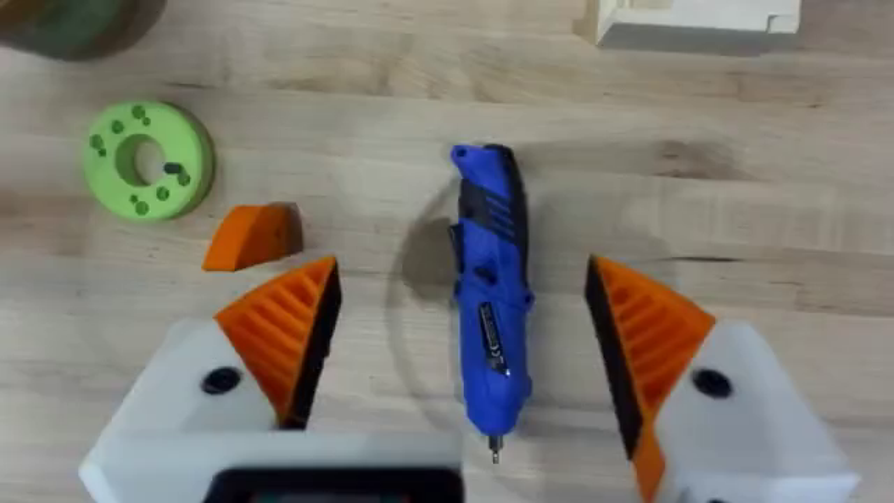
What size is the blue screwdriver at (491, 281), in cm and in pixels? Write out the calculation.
Actual size ≈ 19.8 cm
Opposite edges: (483, 147), (502, 437)
Size in pixels = √((502 − 483)² + (437 − 147)²) = 291 px
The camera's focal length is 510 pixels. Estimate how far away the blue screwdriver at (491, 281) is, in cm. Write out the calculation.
Distance = focal length × actual size ÷ size in pixels = 510 × 19.8 ÷ 291 = 34.7 cm
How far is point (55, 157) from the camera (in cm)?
39.2
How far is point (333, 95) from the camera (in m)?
0.378
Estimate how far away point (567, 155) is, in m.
0.373
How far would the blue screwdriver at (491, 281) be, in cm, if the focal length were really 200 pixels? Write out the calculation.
Distance = focal length × actual size ÷ size in pixels = 200 × 19.8 ÷ 291 = 13.6 cm
